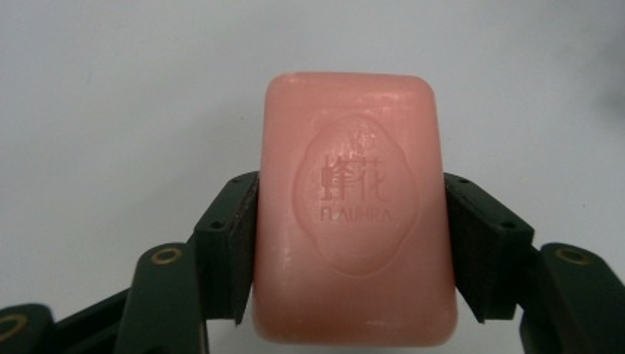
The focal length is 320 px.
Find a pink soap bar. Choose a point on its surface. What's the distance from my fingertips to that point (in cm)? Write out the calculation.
Where the fingertips would meet: pixel (339, 198), depth: about 11.4 cm
Pink soap bar: pixel (354, 288), depth: about 7.7 cm
Ahead = object depth - fingertip depth = 7.7 - 11.4 = -3.7 cm
Right of the fingertips: about 0.1 cm
Down from the fingertips: about 1.9 cm
Total distance = sqrt(ahead^2 + right^2 + down^2) = sqrt((-3.7)^2 + 0.1^2 + 1.9^2) = 4.2 cm
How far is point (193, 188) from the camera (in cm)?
14.5
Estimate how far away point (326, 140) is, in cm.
8.6
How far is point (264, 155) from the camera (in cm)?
8.8
